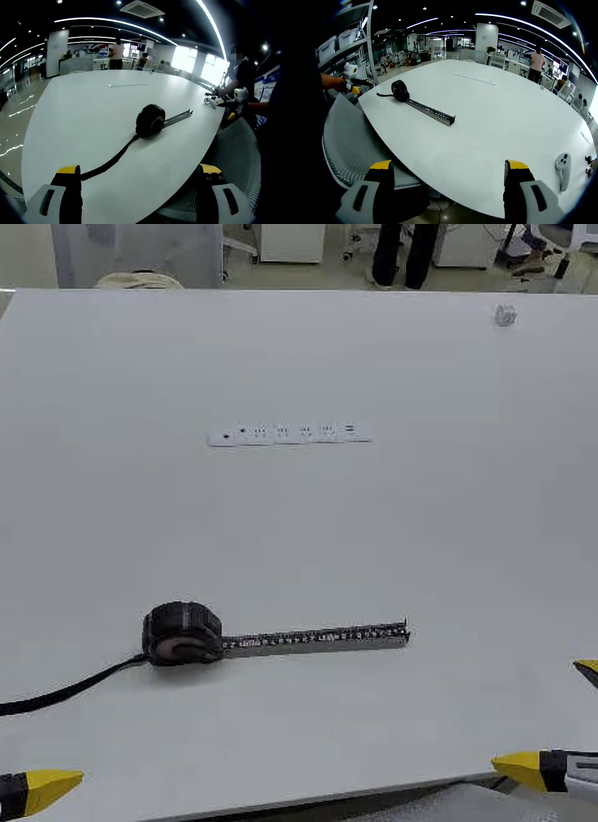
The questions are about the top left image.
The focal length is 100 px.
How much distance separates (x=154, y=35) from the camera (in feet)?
14.108

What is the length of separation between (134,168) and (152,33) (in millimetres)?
5927

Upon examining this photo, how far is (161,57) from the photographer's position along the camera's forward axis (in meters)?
5.615

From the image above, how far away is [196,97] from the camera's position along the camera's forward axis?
2.625ft

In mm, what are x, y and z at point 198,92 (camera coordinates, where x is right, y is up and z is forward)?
(636, 298, 1016)

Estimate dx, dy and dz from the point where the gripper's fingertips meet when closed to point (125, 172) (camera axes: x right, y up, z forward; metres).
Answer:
(-0.044, -0.055, 0.069)

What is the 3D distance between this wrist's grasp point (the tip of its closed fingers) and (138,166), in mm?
101

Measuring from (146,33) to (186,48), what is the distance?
2522 millimetres

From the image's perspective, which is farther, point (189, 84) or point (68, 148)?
point (189, 84)

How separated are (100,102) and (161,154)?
0.319 metres

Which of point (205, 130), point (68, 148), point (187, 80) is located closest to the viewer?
point (68, 148)

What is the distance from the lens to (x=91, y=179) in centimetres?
14.9

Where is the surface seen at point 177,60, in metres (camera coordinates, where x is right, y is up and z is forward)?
(2.003, 3.431, 4.958)

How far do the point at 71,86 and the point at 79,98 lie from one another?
219mm

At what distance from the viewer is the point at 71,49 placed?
137.56 inches

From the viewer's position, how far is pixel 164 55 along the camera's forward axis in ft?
17.845

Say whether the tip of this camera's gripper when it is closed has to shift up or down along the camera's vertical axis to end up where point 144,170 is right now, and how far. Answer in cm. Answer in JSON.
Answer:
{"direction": "down", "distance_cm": 5.6}

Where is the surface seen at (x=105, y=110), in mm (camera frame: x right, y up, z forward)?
(-145, 31, 356)

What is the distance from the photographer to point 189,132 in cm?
34.6

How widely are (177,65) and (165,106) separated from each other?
582.5 centimetres

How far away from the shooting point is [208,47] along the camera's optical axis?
10.668 ft

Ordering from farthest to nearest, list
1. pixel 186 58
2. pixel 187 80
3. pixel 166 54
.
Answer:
pixel 166 54 → pixel 186 58 → pixel 187 80

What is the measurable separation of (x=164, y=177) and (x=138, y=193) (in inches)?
2.67

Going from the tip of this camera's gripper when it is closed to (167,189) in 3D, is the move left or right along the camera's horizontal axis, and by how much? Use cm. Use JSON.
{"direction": "right", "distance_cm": 4.5}

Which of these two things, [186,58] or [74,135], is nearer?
[74,135]

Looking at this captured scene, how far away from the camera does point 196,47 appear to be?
3824mm

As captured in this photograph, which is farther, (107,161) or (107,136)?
(107,136)
